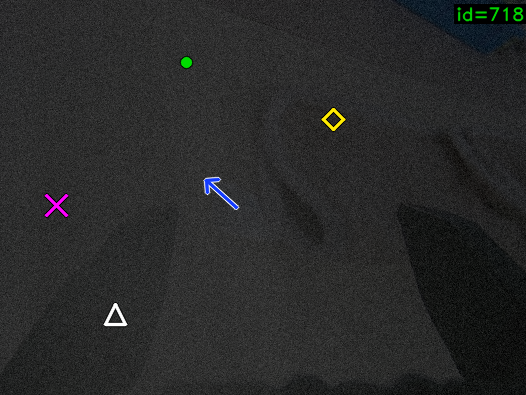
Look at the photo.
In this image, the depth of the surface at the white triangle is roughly 2.4 inches.
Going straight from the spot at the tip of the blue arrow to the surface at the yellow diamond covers 3.5 inches.
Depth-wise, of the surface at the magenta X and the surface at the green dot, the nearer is the surface at the magenta X.
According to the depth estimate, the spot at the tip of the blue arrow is 5.7 inches from the camera.
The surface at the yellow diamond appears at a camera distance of 7.4 inches.
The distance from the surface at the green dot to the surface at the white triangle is 5.8 inches.
